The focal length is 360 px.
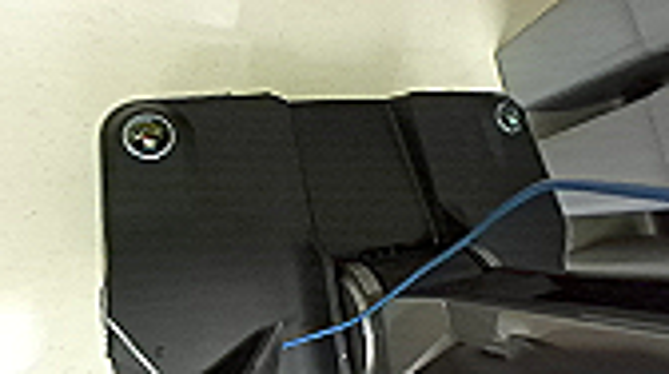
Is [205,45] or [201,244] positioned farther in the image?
[205,45]

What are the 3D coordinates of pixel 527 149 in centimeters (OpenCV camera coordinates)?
(32.0, -6.2, 60.1)

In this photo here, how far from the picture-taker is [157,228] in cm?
39.9

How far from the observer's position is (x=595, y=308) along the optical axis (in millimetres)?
203

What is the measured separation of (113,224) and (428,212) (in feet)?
1.296

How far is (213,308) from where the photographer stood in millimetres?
391

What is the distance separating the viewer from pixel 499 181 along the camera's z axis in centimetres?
56.0

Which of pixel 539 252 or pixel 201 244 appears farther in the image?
pixel 539 252

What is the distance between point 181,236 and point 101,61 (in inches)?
18.81

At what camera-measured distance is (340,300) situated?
378 millimetres

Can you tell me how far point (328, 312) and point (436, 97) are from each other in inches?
14.57

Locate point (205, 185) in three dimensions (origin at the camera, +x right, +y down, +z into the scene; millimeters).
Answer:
(-151, -2, 424)

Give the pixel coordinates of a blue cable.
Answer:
(432, 264)

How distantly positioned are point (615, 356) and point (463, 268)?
0.198m

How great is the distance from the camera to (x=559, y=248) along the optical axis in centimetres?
56.6

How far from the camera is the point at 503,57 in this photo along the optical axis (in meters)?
1.003

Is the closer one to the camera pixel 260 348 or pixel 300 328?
pixel 260 348

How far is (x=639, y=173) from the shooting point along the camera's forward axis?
0.720m
